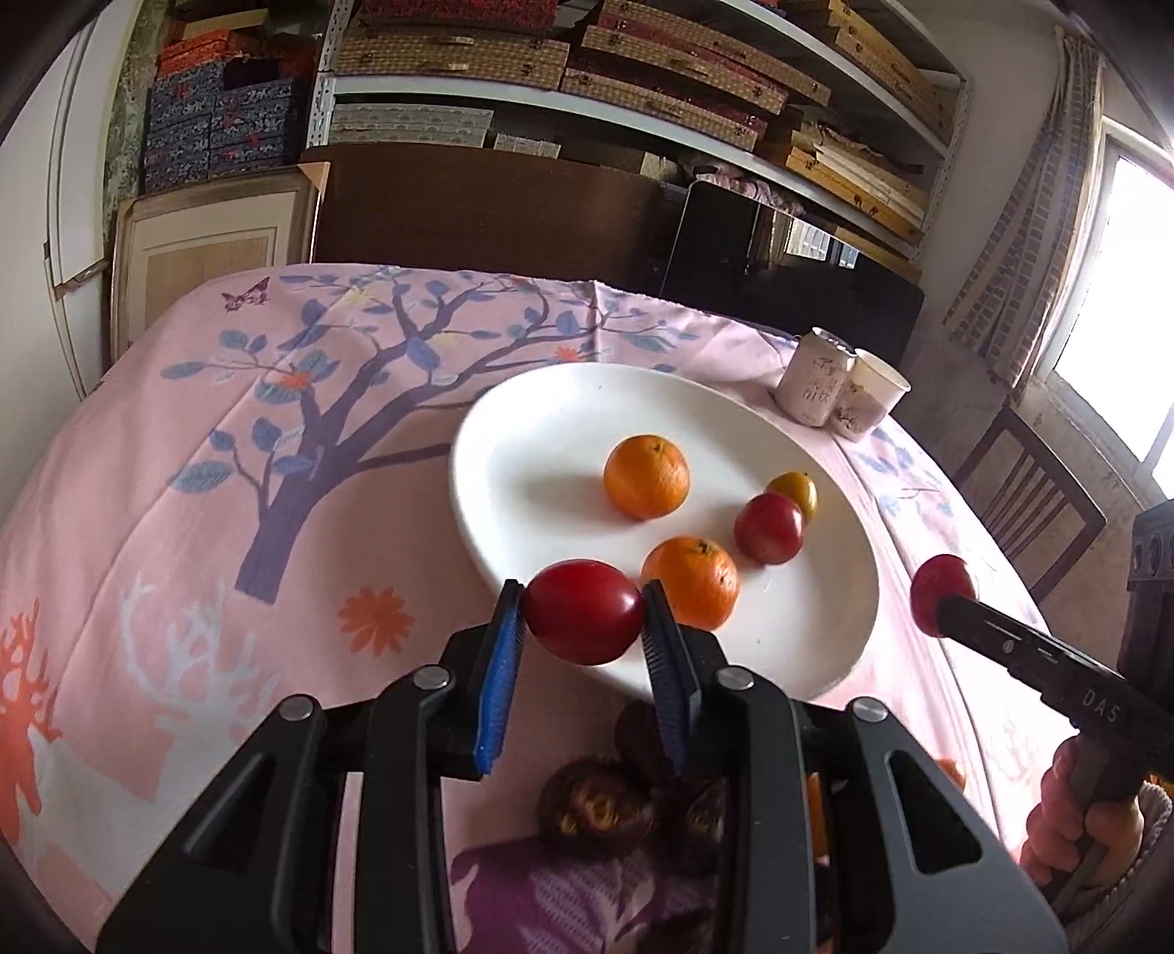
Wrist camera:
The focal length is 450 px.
whats closer to the camera the white plate or the orange-yellow fruit located at x=695, y=571
Use a full sentence. Looking at the white plate and the orange-yellow fruit located at x=695, y=571, the camera sits closer to the orange-yellow fruit.
Before I do anything, I need to know how wide the small red tomato located at x=580, y=607 is. Answer in cm. Use a full sentence. The physical width of the small red tomato located at x=580, y=607 comes out to 3.0 centimeters.
